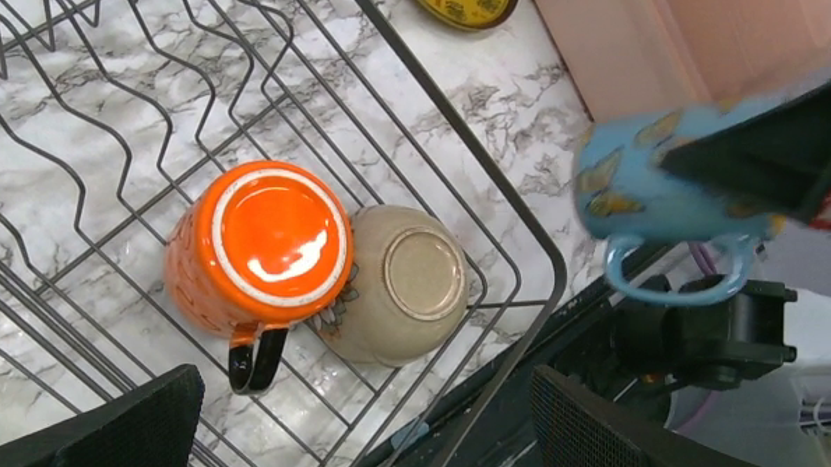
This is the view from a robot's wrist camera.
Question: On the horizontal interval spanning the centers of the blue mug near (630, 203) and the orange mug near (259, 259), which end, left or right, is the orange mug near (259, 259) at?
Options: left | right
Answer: left

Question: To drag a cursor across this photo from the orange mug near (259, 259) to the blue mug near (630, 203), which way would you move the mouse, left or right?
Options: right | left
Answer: right

